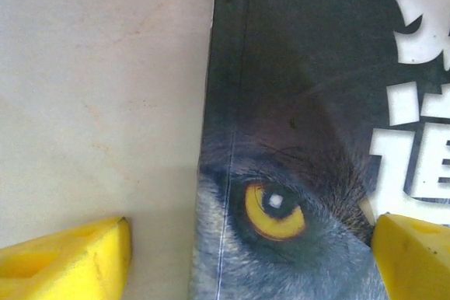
<question>How big is the sideways gap from the hand to the cover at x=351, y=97, and which way?</question>
<answer>Right: 2.8 cm.</answer>
<question>quick one: wrist camera frame, up or down for the fingers to point at the cover</question>
<answer>Up.</answer>
<question>If we only count the gripper's forward direction, how far is the cover from the fingertips?</question>
<answer>1.2 cm.</answer>
